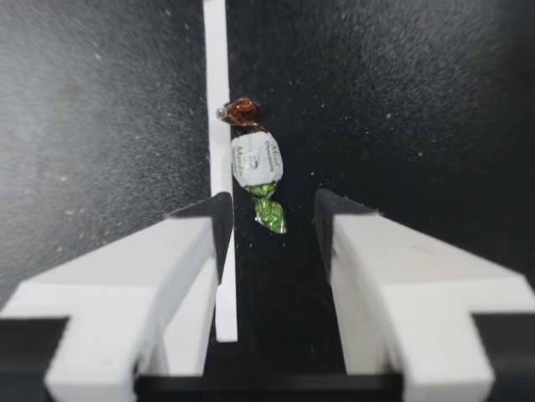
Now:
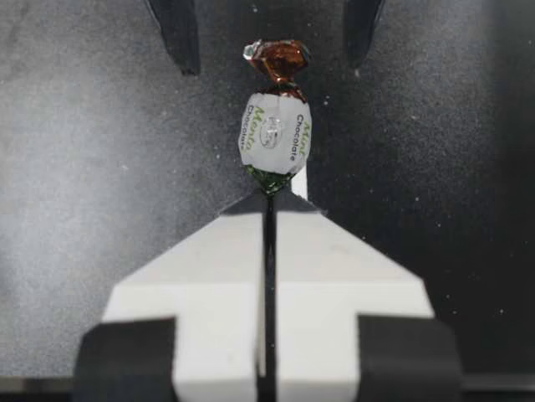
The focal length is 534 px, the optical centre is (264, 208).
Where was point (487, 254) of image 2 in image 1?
[493, 212]
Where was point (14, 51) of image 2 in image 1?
out of view
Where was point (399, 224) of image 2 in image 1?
[368, 172]
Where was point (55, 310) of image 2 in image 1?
out of view
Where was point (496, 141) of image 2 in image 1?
[509, 47]
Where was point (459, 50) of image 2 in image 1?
out of view
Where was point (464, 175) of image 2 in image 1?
[463, 98]
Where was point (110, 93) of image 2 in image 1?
out of view
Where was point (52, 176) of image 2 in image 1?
out of view
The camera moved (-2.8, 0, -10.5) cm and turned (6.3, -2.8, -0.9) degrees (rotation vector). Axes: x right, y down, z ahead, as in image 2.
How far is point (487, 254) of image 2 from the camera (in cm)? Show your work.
Match in image 1: (493, 212)
Lens distortion: small
Without the rotation = (493, 212) rotated by (-6.3, 2.8, 0.9) degrees = (526, 276)
Shift in x = 526 - 487 = 39 px
Pixels from centre = 526 - 264 = 262 px
Depth = (focal length * move right - pixels from centre * move ahead) / shift = (534 * (-2.8) - 262 * (-10.5)) / 39 = (-1495.2 - (-2751)) / 39 = 1255.8 / 39 = 32.2 cm
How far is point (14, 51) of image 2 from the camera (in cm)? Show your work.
Match in image 1: out of view, so can't triangulate
Estimated depth ~ 35.3 cm
